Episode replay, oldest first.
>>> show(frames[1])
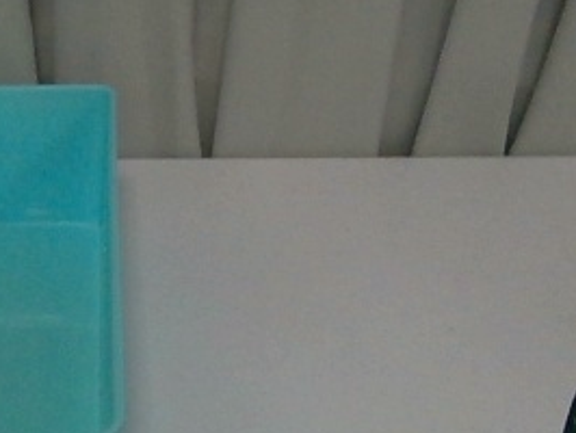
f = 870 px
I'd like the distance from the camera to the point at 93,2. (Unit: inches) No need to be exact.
23
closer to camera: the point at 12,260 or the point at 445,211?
point at 12,260
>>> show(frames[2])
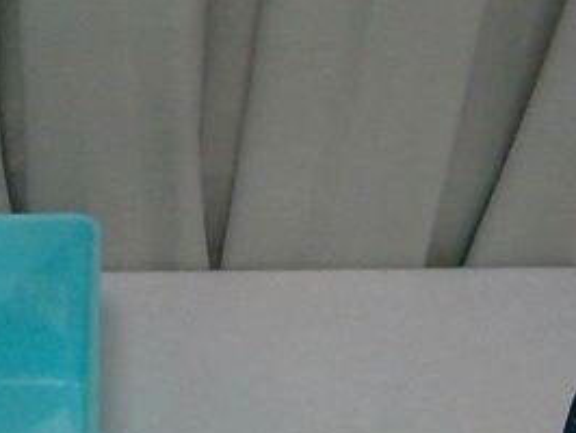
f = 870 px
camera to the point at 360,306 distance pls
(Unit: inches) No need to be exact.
22
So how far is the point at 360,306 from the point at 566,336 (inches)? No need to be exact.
5
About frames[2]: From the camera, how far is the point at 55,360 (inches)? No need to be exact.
18
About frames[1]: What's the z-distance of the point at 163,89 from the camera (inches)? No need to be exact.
24
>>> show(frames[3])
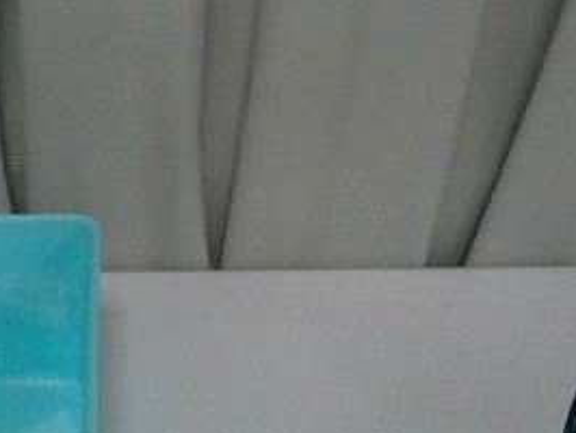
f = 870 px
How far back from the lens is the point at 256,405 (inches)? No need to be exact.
18
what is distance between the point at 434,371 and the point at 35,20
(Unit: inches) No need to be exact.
12
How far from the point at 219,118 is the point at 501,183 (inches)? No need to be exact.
7
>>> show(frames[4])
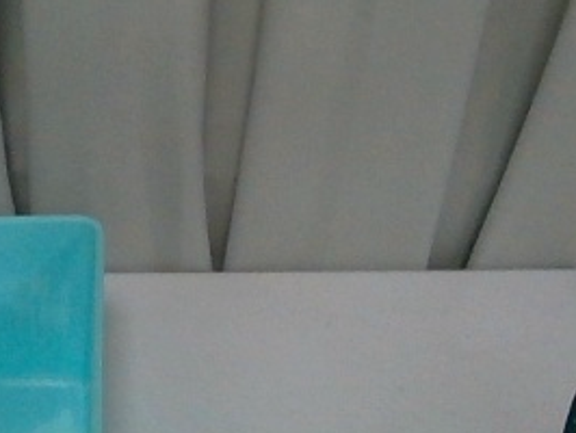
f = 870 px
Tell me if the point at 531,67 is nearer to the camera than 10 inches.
No.
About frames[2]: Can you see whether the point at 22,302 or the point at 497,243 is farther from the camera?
point at 497,243
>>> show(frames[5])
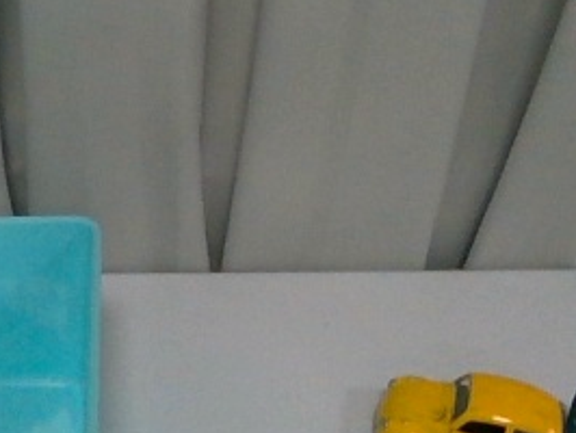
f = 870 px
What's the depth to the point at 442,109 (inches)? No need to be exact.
21
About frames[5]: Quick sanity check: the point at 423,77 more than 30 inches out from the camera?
No.
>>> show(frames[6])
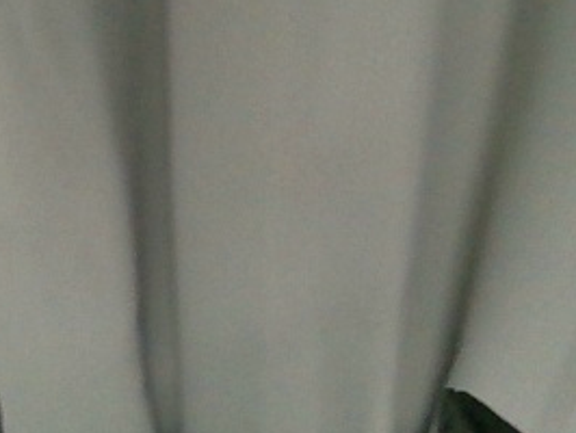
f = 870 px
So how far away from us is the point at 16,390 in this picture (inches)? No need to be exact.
15
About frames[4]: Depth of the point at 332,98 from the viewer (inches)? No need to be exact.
20
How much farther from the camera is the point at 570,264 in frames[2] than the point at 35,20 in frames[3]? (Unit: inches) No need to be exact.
7
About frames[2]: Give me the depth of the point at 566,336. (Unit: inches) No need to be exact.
22
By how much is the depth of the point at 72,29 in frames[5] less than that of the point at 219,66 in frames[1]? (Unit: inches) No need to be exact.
7
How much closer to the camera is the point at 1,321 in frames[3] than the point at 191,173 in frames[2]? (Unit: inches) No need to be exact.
4
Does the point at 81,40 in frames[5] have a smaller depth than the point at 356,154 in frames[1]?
Yes.
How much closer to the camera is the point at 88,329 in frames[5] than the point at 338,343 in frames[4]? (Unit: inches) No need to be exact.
6
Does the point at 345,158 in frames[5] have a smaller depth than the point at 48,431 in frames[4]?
No.
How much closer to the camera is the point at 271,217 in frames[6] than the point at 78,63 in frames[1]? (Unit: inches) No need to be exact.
11
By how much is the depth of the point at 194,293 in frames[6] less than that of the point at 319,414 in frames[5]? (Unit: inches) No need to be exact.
5
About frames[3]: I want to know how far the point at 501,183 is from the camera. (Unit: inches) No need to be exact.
22
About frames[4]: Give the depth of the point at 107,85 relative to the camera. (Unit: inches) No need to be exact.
19
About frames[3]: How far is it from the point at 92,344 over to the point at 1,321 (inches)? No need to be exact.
4
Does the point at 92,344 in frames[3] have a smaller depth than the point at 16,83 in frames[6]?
No.
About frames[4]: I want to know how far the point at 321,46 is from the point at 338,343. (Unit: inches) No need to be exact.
7
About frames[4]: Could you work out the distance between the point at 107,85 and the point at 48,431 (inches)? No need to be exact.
7
